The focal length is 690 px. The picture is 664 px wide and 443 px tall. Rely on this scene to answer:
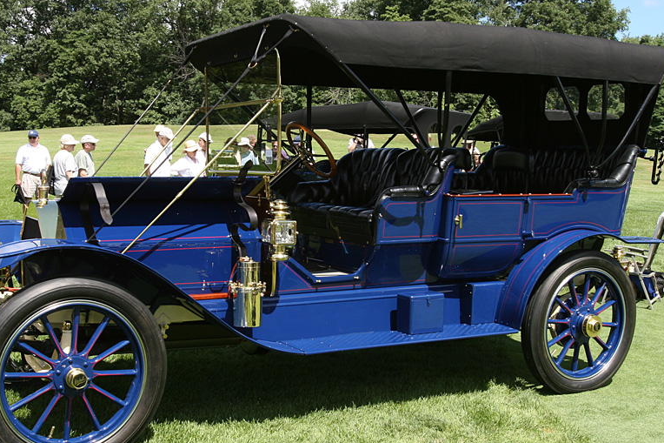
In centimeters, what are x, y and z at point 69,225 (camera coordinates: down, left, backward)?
(2, 136, -348)

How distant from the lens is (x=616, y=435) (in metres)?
3.92

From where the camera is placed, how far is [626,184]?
485cm

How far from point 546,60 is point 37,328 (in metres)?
3.35

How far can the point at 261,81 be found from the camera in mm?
4680

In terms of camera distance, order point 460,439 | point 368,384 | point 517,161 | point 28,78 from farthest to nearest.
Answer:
point 28,78, point 517,161, point 368,384, point 460,439

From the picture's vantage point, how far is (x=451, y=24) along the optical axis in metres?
4.08

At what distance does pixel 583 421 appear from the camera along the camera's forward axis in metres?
4.09

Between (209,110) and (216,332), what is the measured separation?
126 cm

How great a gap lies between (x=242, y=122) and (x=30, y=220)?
149cm

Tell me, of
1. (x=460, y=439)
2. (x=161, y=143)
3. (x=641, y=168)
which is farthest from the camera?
(x=641, y=168)

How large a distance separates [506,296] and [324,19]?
2066 millimetres

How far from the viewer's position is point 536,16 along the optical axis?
155 feet

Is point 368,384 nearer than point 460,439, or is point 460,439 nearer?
point 460,439

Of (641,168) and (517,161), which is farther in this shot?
(641,168)

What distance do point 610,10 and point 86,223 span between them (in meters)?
50.6

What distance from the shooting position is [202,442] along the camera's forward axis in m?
3.55

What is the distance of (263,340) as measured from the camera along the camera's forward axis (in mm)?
3754

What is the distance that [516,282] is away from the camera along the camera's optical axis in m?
4.39

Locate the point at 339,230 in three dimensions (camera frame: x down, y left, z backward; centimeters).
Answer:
(6, -5, -461)

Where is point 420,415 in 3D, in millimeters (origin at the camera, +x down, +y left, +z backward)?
(1142, -518, -4058)

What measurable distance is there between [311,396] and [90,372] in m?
1.52

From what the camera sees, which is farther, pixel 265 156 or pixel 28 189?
pixel 28 189
